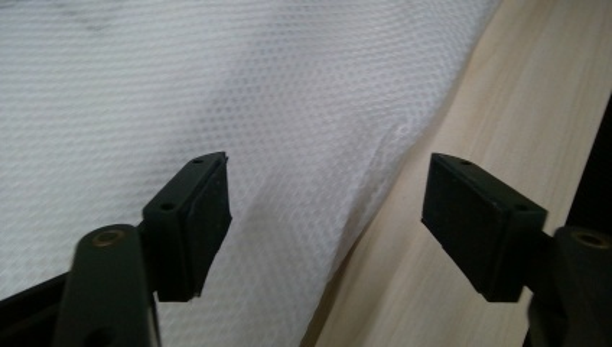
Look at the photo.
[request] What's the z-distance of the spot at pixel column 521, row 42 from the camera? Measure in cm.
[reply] Looks like 15.3cm.
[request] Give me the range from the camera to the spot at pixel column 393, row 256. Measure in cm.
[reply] It's roughly 13.2cm from the lens.
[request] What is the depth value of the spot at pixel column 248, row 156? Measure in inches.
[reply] 5.4in.
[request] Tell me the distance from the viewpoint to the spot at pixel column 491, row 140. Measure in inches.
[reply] I'd say 5.6in.
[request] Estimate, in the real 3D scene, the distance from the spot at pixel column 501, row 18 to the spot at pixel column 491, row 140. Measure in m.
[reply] 0.065m or so.
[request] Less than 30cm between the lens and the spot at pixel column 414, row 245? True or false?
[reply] true
